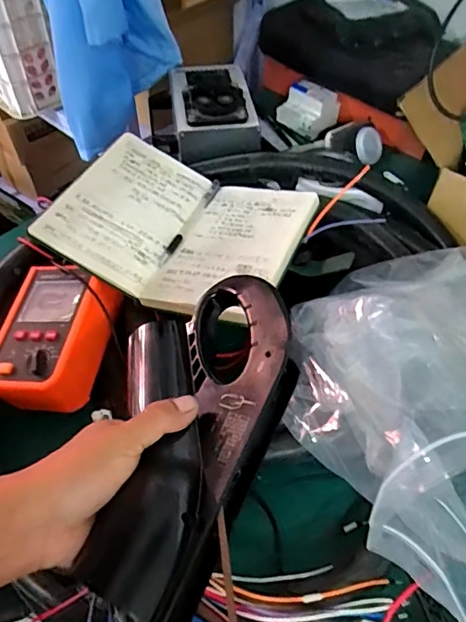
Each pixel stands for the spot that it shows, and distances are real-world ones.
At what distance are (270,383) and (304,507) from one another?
0.726 feet

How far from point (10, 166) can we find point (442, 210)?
1.535m

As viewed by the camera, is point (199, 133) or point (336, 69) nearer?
point (199, 133)

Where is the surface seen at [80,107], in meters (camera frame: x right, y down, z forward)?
(-0.256, -0.341, 0.849)

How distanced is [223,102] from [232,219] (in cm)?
21.9

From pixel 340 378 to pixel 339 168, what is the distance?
1.177ft

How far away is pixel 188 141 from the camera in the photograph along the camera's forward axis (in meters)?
0.724

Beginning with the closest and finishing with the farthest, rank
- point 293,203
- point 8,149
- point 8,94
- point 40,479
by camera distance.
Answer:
point 40,479
point 293,203
point 8,94
point 8,149

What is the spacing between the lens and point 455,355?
461 millimetres

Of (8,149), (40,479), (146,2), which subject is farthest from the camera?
(8,149)

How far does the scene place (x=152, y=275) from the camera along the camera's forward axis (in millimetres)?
573

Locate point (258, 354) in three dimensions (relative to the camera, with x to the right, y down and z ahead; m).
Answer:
(0.018, 0.031, 0.359)

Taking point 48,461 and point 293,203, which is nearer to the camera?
point 48,461

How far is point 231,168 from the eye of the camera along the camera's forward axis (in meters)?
0.723

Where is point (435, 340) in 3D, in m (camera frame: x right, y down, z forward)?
(0.190, 0.027, 0.467)

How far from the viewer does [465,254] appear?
54.4 cm

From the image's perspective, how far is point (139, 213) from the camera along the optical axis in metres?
0.611

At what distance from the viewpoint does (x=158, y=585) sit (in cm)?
29.6

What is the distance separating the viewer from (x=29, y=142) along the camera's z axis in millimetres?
1648

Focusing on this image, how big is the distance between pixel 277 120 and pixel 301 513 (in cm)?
67.6

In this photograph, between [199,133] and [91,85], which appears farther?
[91,85]

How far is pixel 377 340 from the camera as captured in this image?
47.8 centimetres

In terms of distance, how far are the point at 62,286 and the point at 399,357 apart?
0.371 meters
